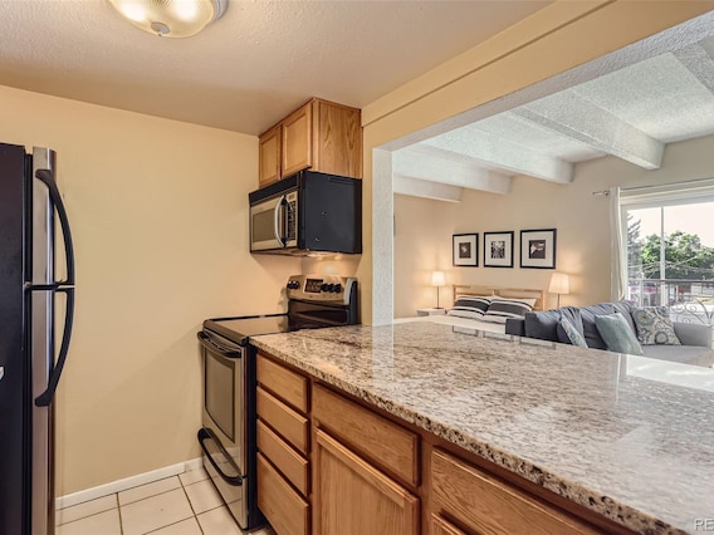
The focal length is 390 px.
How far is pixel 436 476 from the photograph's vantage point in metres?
0.88

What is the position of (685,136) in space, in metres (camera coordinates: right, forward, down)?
(3.08, 3.53, -1.23)

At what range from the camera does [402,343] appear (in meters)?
1.68

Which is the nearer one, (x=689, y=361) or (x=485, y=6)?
(x=485, y=6)

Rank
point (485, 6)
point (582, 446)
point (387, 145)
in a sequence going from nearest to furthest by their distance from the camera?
1. point (582, 446)
2. point (485, 6)
3. point (387, 145)

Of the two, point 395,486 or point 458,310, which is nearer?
point 395,486

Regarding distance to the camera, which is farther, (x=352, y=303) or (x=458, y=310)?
(x=458, y=310)

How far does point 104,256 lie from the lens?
84.3 inches

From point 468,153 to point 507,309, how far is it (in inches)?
81.6

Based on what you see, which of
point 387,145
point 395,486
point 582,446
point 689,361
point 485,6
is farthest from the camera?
point 689,361

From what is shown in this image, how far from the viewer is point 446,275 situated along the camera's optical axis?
228 inches

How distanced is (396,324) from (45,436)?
156cm

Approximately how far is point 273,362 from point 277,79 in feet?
4.14

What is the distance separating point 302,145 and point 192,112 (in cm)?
66

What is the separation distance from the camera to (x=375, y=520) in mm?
1085

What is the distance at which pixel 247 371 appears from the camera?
181cm

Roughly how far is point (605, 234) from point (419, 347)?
366 cm

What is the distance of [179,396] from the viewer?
2.34 m

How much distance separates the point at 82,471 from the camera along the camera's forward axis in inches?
82.1

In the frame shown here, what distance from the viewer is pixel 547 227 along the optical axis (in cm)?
469

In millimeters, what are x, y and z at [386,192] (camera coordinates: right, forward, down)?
(166, 2141, -411)

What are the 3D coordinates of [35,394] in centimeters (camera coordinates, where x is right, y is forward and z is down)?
(-113, 143, 45)

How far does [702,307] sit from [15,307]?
202 inches
